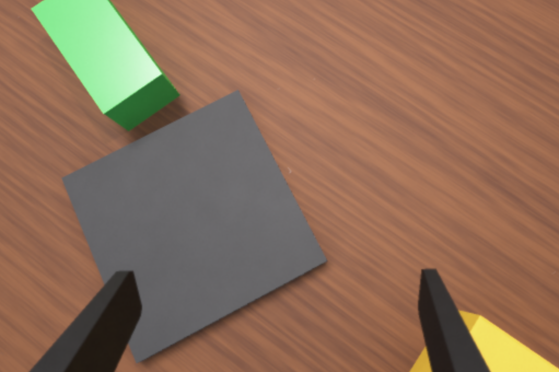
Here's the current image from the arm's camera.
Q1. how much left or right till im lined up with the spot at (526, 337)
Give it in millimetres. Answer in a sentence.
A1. The left-right offset of the spot at (526, 337) with respect to the end effector is 110 millimetres to the right.

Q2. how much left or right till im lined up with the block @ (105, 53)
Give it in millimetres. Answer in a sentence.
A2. The left-right offset of the block @ (105, 53) with respect to the end effector is 103 millimetres to the left.

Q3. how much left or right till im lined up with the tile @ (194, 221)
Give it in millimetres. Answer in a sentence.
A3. The left-right offset of the tile @ (194, 221) with respect to the end effector is 57 millimetres to the left.

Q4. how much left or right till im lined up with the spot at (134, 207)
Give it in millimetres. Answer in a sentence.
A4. The left-right offset of the spot at (134, 207) with respect to the end effector is 90 millimetres to the left.

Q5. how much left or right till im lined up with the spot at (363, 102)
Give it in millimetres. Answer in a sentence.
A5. The left-right offset of the spot at (363, 102) with respect to the end effector is 32 millimetres to the right.

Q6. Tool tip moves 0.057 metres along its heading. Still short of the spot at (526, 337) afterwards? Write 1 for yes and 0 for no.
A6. 1

